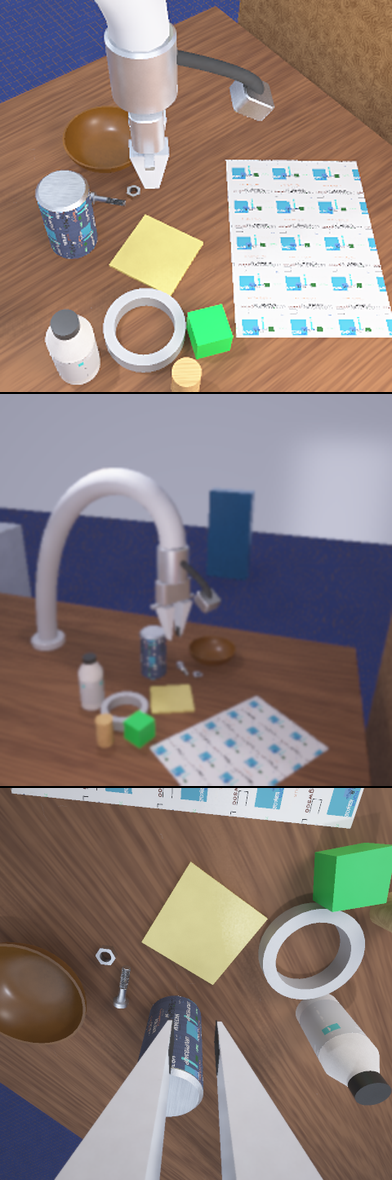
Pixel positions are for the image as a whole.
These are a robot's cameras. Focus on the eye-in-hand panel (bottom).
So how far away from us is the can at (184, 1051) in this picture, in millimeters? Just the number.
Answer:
247
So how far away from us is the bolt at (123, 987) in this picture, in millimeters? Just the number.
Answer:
307
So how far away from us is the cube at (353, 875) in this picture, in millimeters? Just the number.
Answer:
218
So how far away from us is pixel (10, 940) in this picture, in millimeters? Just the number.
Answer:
292
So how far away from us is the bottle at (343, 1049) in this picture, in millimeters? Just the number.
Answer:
253
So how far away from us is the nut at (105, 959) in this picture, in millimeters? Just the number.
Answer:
298
